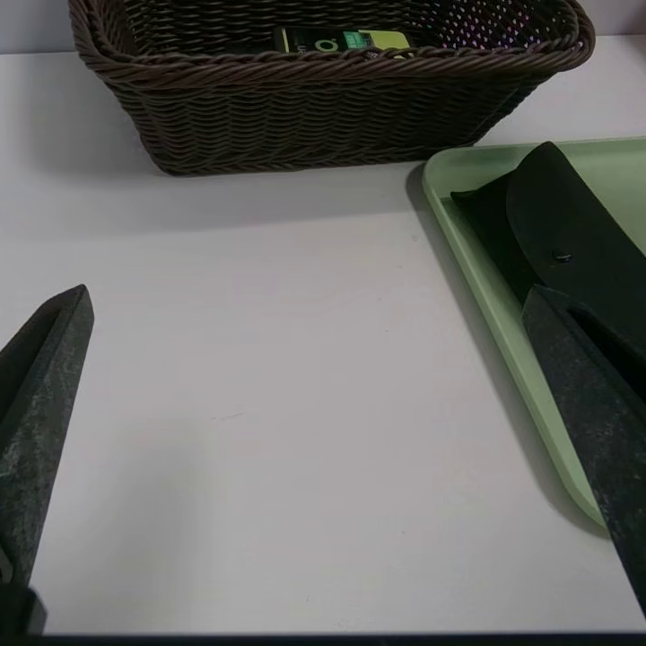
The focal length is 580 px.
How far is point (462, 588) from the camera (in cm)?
24.6
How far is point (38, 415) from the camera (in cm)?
9.0
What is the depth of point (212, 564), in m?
0.25
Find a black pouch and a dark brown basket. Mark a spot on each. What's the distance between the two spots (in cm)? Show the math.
Black pouch: pixel (550, 234), depth ~ 32.4 cm
Dark brown basket: pixel (271, 110), depth ~ 33.3 cm
Offset across the image ~ 17.3 cm
Depth offset = 33.3 - 32.4 = 0.9 cm
Total distance = sqrt(offset across the image**2 + depth offset**2) = sqrt(17.3**2 + 0.9**2) = 17.3 cm
